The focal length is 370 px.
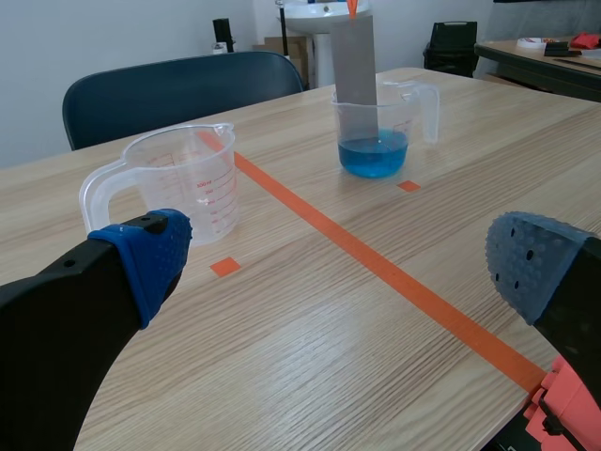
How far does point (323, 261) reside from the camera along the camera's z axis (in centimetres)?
30.8

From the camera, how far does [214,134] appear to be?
0.338 metres

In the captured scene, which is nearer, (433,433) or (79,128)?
(433,433)

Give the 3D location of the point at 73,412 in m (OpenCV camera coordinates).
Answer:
(-0.044, 0.035, 0.070)

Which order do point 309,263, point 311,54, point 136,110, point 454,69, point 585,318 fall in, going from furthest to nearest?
point 311,54, point 454,69, point 136,110, point 309,263, point 585,318

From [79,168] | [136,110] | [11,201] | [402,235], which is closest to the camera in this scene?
[402,235]

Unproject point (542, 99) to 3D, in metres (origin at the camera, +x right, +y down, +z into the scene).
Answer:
(0.402, -0.225, 0.616)

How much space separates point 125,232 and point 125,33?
2017mm

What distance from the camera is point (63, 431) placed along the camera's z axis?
0.223 feet

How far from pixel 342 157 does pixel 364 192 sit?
5.5cm

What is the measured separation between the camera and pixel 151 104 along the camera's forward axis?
0.670 m

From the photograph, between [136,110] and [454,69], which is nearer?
[136,110]

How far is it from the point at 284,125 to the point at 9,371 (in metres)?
0.558

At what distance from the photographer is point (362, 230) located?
0.341m

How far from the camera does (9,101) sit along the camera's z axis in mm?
1467

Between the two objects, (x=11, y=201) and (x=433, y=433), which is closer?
(x=433, y=433)

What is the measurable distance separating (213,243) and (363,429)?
207 millimetres

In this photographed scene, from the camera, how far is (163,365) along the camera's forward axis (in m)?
0.233

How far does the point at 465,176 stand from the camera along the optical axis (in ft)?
1.360

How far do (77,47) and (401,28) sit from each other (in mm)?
1972

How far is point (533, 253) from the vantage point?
89 mm

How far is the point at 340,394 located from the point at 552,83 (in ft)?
2.709

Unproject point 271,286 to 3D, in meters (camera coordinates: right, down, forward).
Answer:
(-0.025, 0.042, 0.287)
